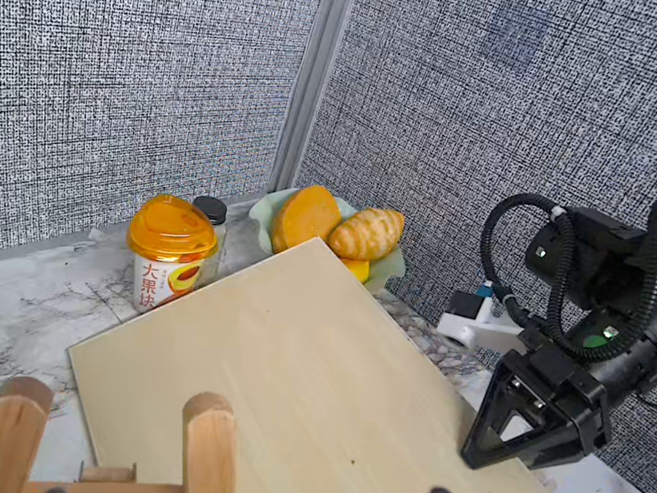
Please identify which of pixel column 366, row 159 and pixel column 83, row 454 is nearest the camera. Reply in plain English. Looking at pixel column 366, row 159 and pixel column 83, row 454, what sits nearer the lens is pixel column 83, row 454.
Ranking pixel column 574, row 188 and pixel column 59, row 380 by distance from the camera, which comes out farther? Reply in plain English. Between pixel column 574, row 188 and pixel column 59, row 380, the one lying at greater depth is pixel column 574, row 188.
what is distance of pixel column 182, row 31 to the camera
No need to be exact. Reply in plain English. The estimated depth of pixel column 182, row 31 from the camera is 23 inches.
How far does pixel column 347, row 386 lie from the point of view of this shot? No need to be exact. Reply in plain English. The distance between the lens and pixel column 347, row 386 is 17 inches.
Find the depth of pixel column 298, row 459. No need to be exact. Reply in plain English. The camera's distance to pixel column 298, row 459 comes out to 15 inches.
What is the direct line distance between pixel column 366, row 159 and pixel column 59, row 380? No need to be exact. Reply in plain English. Between pixel column 366, row 159 and pixel column 59, row 380, the distance is 22 inches.
